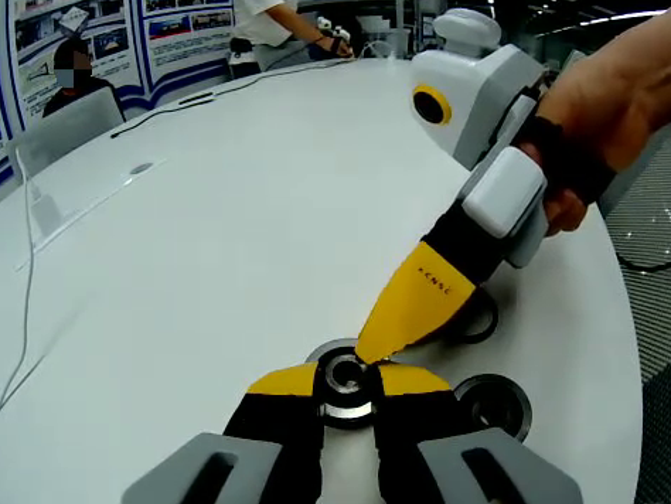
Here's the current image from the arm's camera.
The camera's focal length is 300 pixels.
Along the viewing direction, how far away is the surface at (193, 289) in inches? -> 8 in
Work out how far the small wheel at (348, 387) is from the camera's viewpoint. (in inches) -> 5 in
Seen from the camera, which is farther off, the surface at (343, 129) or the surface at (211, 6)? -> the surface at (211, 6)
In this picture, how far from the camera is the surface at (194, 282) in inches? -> 8 in
